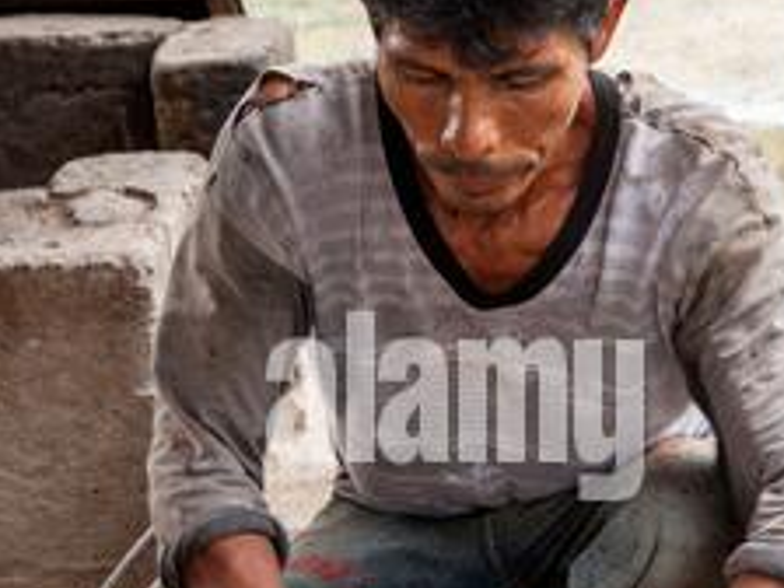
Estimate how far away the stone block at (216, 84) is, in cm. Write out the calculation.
Endpoints: (278, 20), (160, 150)
Physical span ≈ 28.2 cm
Span in the image = √((278 − 160)² + (150 − 20)²) = 176 px
Focal length ≈ 1850 px
Distance = focal length × physical span ÷ span in the image = 1850 × 28.2 ÷ 176 = 296.4 cm
